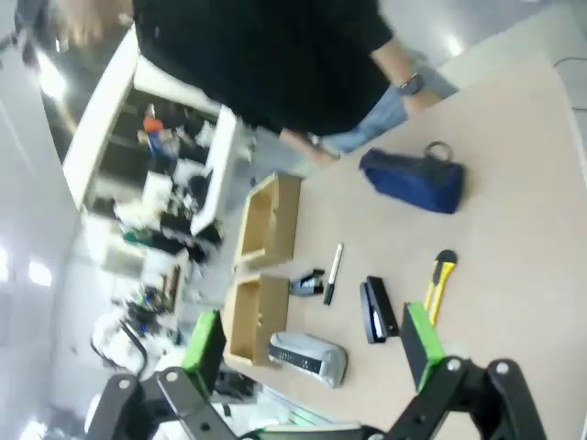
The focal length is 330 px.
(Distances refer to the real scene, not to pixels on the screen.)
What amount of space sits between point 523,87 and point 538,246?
9.98 inches

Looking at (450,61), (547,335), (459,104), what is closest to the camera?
(547,335)

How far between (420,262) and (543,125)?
0.971ft

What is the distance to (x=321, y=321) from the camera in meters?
0.712

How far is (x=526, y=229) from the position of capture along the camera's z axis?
1.197ft

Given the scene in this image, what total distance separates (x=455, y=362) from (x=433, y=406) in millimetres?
22

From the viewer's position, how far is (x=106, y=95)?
14.978 feet

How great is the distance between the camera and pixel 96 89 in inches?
176.78

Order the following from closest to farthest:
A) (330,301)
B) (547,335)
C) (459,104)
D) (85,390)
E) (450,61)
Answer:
(547,335), (459,104), (330,301), (450,61), (85,390)

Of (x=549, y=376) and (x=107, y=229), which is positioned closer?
(x=549, y=376)

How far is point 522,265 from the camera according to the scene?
359 millimetres

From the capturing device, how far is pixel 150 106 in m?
5.221

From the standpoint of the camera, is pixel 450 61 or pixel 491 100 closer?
pixel 491 100

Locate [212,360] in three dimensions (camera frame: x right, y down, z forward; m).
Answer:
(-0.031, 0.052, 0.117)

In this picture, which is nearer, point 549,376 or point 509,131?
point 549,376

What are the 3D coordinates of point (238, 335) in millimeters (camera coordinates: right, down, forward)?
(-167, 329, 952)

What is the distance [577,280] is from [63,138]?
19.117 feet

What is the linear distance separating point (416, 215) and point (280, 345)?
0.381 meters

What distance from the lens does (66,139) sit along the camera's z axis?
428.6 centimetres

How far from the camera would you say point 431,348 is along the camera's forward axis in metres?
0.099

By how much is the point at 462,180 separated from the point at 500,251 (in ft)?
0.455

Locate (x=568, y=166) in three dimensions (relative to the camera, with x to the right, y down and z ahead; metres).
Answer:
(0.359, -0.078, 0.324)

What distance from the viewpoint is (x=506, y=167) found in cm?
41.1
